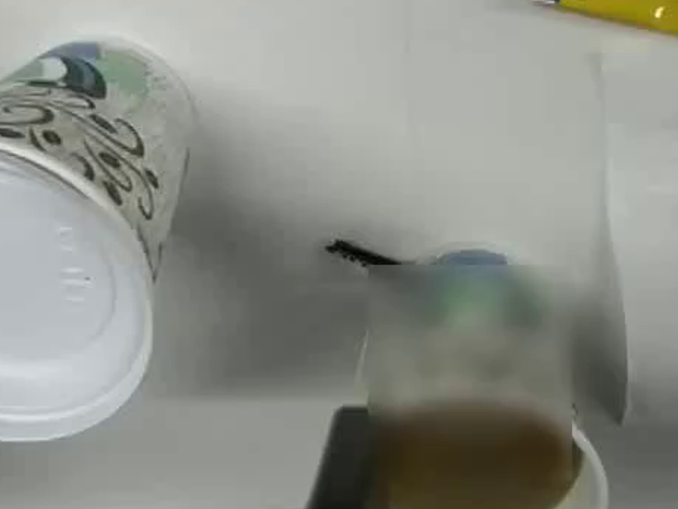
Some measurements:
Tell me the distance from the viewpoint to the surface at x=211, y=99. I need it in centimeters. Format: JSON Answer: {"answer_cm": 39.9}
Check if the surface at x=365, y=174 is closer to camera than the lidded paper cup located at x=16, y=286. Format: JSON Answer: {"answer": false}
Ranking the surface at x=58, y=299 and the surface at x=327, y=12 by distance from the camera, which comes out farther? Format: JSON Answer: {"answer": "surface at x=327, y=12"}
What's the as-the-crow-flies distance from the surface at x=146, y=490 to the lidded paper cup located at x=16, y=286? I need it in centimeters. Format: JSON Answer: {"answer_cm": 21.5}
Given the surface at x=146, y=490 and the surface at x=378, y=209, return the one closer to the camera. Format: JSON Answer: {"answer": "surface at x=378, y=209"}
